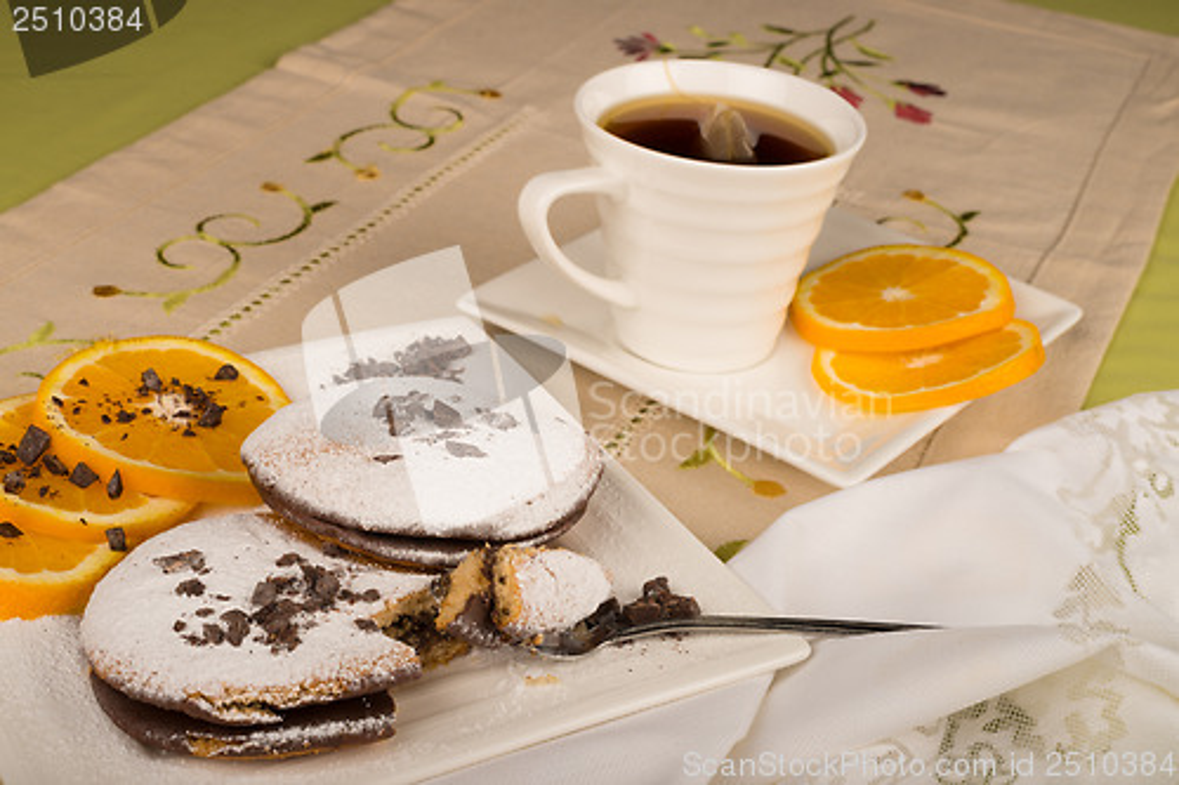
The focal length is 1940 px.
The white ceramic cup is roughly 8.2 cm across.
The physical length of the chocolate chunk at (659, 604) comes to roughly 1.8 cm.
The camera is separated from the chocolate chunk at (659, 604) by 48.0 cm.
